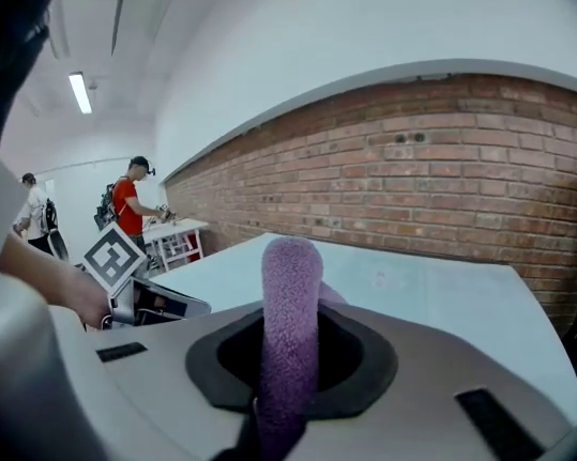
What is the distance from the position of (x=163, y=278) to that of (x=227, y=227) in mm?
938

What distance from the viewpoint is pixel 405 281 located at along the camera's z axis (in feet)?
1.290

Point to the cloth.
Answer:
(291, 280)

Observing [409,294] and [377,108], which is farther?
[377,108]

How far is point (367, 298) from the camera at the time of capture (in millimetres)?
368

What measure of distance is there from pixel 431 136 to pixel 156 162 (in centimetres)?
417.8

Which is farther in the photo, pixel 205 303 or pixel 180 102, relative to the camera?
pixel 180 102

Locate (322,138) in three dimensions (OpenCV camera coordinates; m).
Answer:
(0.156, -0.422, 0.665)

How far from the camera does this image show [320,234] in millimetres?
813

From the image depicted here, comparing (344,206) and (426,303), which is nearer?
(426,303)

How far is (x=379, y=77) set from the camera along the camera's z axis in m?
0.371

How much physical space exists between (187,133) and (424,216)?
6.551 feet

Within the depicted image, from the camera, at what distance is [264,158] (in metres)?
0.931

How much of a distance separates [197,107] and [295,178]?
1.224 metres

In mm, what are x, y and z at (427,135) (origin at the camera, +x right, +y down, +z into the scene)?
(488, -328, 400)

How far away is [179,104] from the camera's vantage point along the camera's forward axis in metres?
1.415

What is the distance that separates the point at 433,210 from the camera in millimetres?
461

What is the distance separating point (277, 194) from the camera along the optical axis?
937mm
